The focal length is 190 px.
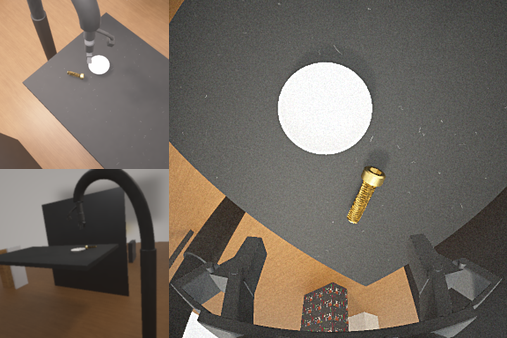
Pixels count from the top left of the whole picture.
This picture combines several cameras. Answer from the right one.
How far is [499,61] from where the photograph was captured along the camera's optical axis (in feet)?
0.624

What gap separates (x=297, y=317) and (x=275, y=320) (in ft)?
1.436

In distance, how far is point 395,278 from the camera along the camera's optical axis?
1484mm

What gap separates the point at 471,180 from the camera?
0.277 meters

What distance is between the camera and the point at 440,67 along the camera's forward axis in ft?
0.669

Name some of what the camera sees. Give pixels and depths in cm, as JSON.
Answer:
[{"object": "bowl", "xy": [325, 108], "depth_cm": 22.6}, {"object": "bolt", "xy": [365, 192], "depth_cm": 25.2}]

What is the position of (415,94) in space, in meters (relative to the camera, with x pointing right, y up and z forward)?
(0.098, 0.094, 0.221)

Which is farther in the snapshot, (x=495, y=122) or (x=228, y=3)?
(x=495, y=122)

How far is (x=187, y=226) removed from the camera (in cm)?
122.9

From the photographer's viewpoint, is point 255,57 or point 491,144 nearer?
point 255,57

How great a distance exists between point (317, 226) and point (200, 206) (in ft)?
4.164

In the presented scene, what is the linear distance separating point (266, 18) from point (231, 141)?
17.2 cm

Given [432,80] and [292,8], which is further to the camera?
[432,80]

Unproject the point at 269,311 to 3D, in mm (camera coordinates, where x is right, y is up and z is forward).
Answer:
(-852, -1779, 1851)

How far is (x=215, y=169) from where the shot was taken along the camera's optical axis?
0.263 metres

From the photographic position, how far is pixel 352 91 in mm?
212

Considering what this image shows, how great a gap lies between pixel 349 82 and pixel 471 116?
0.186 meters

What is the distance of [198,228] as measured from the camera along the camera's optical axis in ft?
4.033
